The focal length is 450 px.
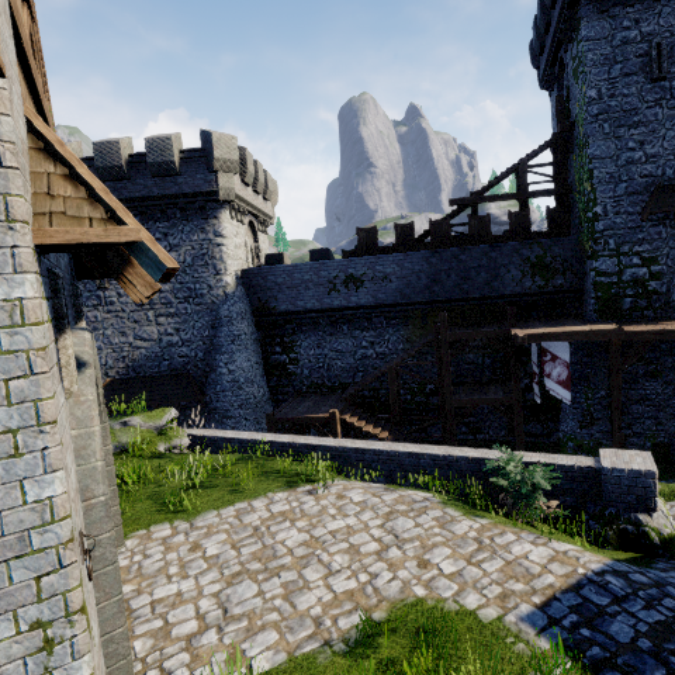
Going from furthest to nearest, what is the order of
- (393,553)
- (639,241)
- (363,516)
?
(639,241), (363,516), (393,553)

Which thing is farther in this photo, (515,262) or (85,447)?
(515,262)

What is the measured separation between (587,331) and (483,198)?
374 inches

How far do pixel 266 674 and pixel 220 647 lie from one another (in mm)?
803

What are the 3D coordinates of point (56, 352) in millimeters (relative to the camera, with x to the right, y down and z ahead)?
(-2470, 112, 4272)

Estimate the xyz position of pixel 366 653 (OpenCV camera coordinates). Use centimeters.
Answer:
(36, 364, 541)

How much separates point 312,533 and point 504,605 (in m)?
3.43

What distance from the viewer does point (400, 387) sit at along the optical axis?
896 inches

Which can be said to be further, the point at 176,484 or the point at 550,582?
the point at 176,484

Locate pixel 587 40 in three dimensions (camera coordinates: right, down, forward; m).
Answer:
(10.72, -12.78, 17.73)

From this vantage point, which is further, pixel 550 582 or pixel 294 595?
pixel 294 595

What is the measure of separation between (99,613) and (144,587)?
230 centimetres

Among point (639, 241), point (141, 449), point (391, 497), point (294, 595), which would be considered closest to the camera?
point (294, 595)

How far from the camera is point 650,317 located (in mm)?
18496

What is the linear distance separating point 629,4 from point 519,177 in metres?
8.49

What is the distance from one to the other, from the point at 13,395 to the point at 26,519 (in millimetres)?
918

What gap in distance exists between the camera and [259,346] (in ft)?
82.8

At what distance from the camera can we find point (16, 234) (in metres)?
3.42

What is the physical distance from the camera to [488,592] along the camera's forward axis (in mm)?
6022

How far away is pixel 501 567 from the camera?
648 cm

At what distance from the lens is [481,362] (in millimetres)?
23273

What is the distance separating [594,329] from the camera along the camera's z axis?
16.6 m

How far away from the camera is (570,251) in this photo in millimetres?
20966
